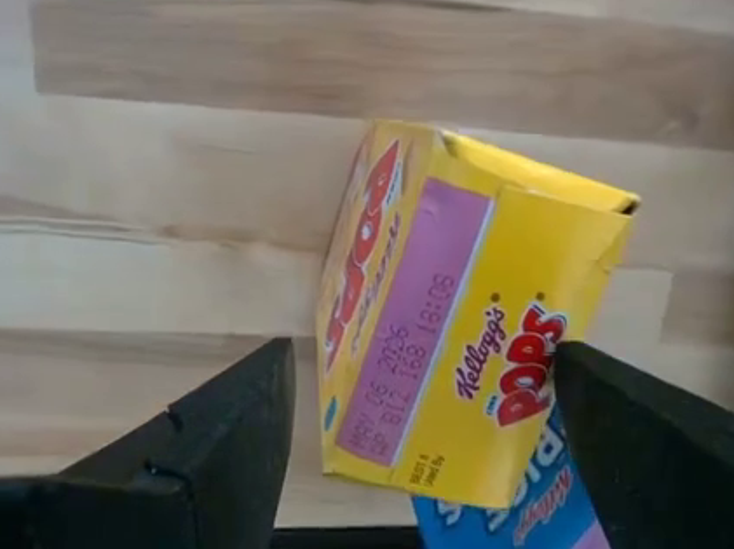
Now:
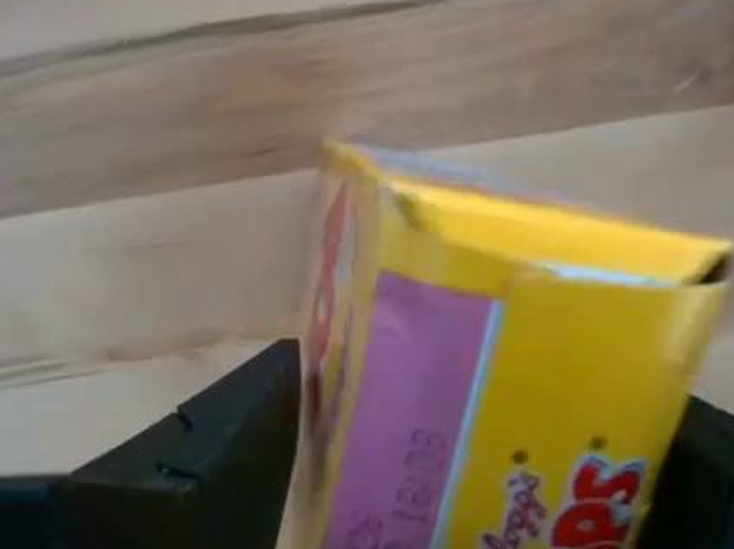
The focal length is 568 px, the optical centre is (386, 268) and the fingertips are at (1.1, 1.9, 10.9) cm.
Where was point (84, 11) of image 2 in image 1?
out of view
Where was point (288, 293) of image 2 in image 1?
[319, 216]
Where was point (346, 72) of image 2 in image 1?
[406, 49]
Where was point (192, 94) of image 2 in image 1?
[284, 38]
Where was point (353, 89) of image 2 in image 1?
[408, 64]
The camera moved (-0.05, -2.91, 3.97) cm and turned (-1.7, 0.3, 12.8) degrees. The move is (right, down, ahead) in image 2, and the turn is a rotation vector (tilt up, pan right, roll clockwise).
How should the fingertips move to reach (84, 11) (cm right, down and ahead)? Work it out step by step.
Same point in image 1: out of view, so can't triangulate
Depth by eye ~ 15.0 cm
Right of the camera ~ -8.1 cm
Down from the camera ~ -6.9 cm
Offset = (right, down, depth) - fingertips = (-8.1, -6.9, 15.0) - (1.1, 1.9, 10.9) = (-9.2, -8.8, 4.1) cm
Is that point where the fingertips would close? no
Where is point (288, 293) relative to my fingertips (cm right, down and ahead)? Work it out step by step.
Same point in image 1: (319, 216)
Lens distortion: small
Corrected for the turn = (319, 216) rotated by (1.7, -0.3, -12.8) degrees = (304, 216)
Disparity in y = 216 - 293 = -77 px
Pixels from centre = 216 - 268 = -52 px
Depth = (focal length * move down - pixels from centre * move ahead) / disparity = (568 * (-2.91) - (-52) * 3.97) / (-77) = (-1652.88 - (-206.44)) / (-77) = -1446.44 / (-77) = 18.8 cm
Right of the camera = (x - centre x) * depth / focal length = (288 - 386) * 18.8 / 568 = -3.2 cm
Down from the camera = (y - centre y) * depth / focal length = (293 - 268) * 18.8 / 568 = 0.8 cm
Offset = (right, down, depth) - fingertips = (-3.2, 0.8, 18.8) - (1.1, 1.9, 10.9) = (-4.3, -1.1, 7.9) cm
Is that point where the fingertips would close? no
